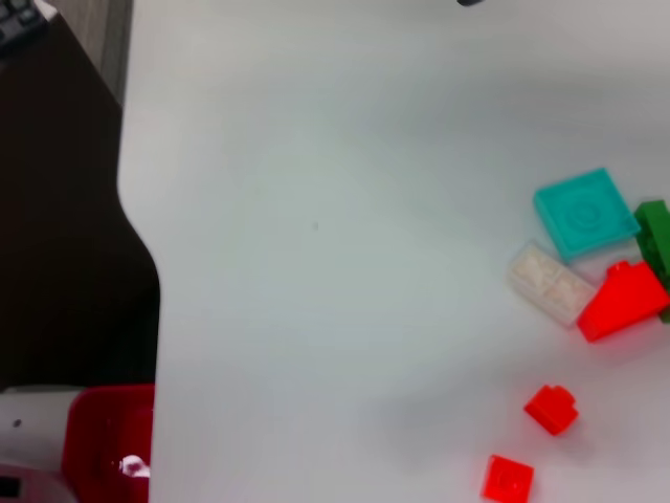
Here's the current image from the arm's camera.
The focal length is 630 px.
The width of the blue block at pixel 584,214 is 3.3 centimeters.
From the viewpoint of this photo, the blue block at pixel 584,214 is 26.7 centimeters away.
From the lens, the dark red block at pixel 508,481 is about 23.6 centimeters away.
